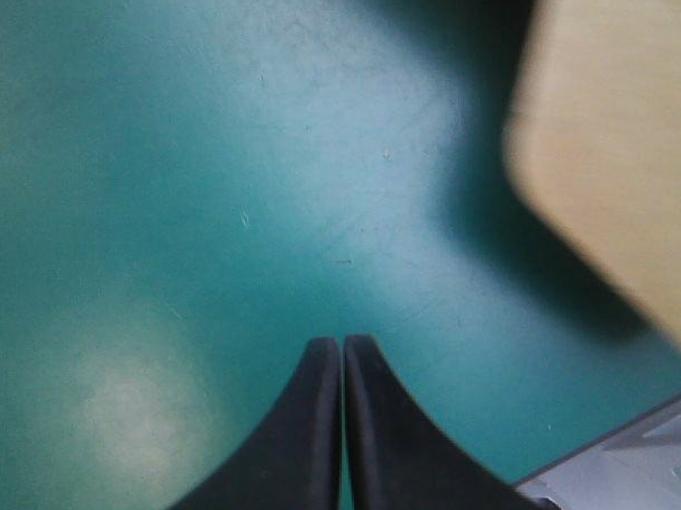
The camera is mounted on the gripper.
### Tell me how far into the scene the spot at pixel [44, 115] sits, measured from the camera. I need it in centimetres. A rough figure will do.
27 centimeters

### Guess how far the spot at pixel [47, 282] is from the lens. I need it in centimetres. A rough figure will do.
27 centimeters

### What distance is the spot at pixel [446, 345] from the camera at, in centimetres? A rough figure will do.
26 centimeters

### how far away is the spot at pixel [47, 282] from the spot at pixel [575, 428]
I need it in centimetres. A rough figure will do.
26 centimeters

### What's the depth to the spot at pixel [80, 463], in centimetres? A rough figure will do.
26 centimeters

